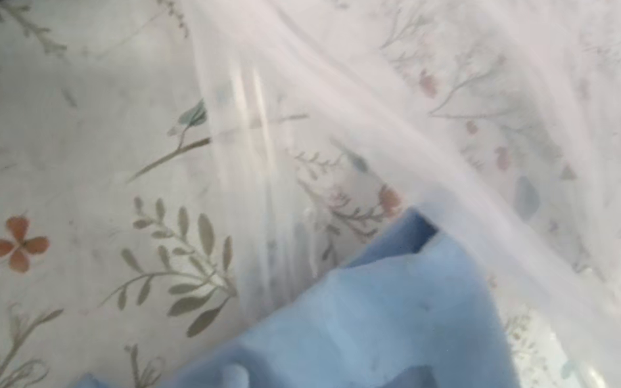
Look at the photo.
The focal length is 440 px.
Q1. Which is the far one, the point at (590, 141) or the point at (246, 148)?
A1. The more distant is the point at (590, 141).

Q2. How far back from the lens is the point at (8, 307)?
A2. 91mm or so.

Q3. What's nearer the camera in this picture, the point at (422, 21) or the point at (307, 129)?
A3. Should be the point at (307, 129).

Q4. Given the point at (557, 190) and the point at (283, 265), return the one closer to the camera.
A4. The point at (283, 265) is closer.

